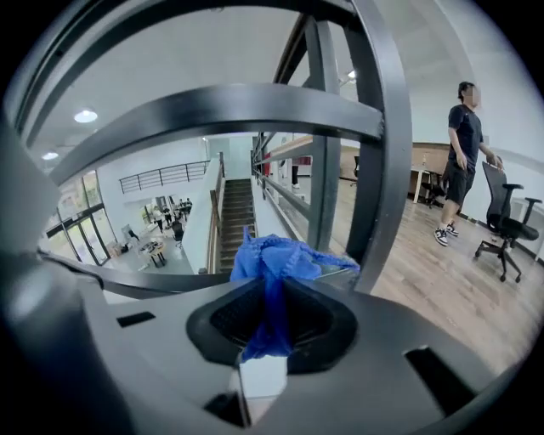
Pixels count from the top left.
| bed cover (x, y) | not visible |
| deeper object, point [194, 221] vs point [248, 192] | point [248, 192] |
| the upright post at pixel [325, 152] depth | 0.24 m |
